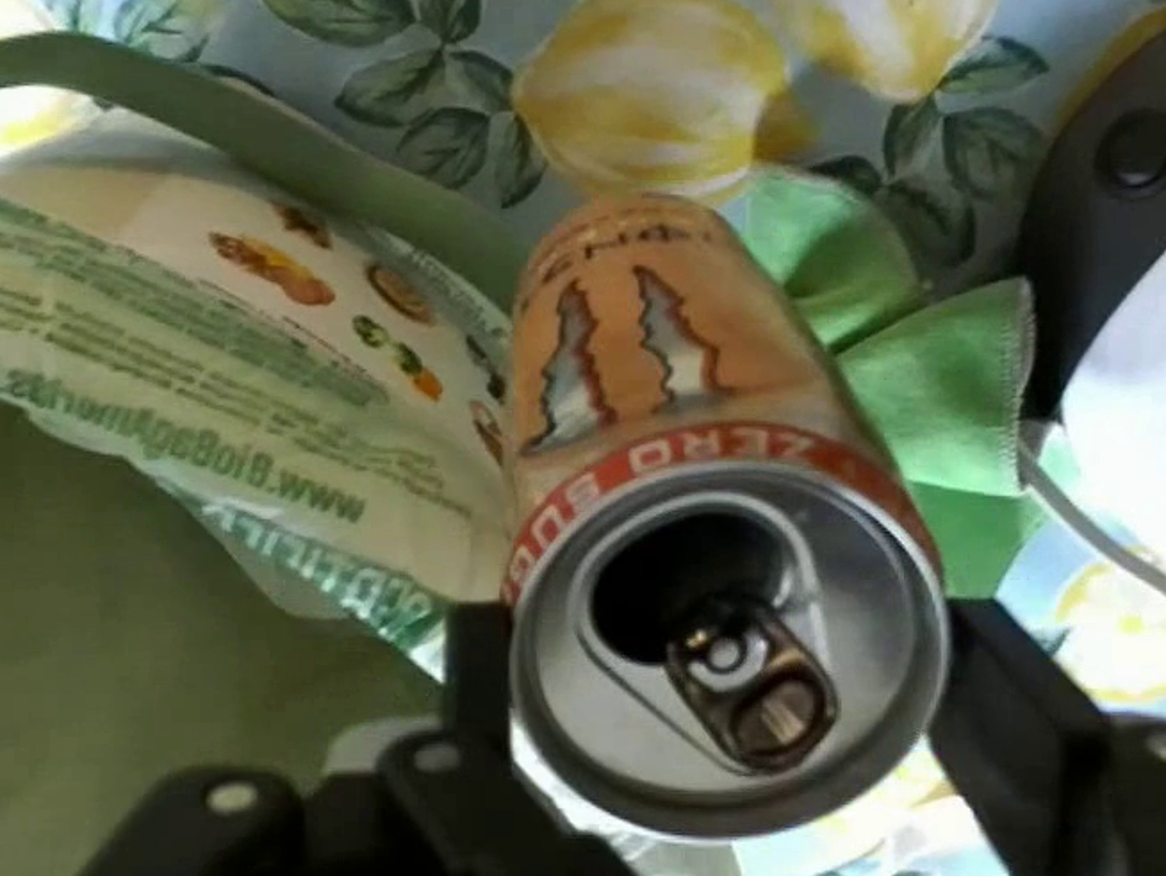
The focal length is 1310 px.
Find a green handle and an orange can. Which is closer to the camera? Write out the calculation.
Green handle: pixel (279, 134), depth ≈ 32.6 cm
Orange can: pixel (706, 491), depth ≈ 15.6 cm
Compare the depths: 15.6 < 32.6
Closer: orange can
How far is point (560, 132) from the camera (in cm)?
40.2
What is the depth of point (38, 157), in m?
0.315
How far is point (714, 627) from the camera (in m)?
0.161
